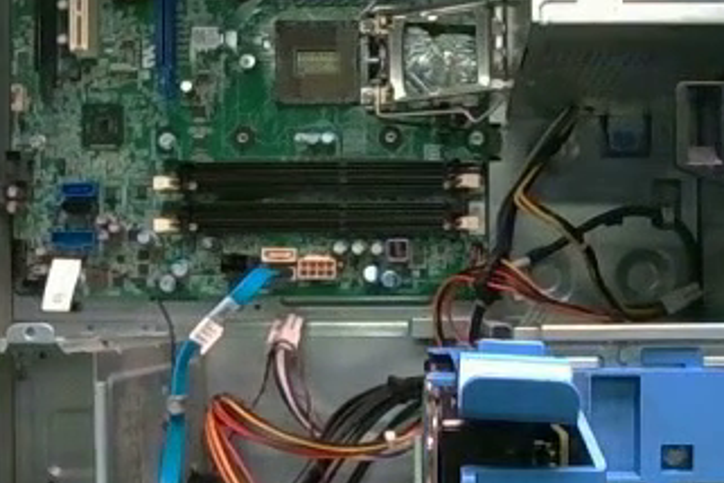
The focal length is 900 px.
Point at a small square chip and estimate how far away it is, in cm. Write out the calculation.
Position in the image: (319, 73)
Endpoints: (318, 21), (318, 104)
Apparent span = 104 - 21 = 83 px
Real span ≈ 4.2 cm
Depth = focal length × real span / apparent span = 900 × 4.2 / 83 = 45.5 cm
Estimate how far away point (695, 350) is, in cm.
30.2
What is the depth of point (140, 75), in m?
0.45
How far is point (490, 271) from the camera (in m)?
0.41
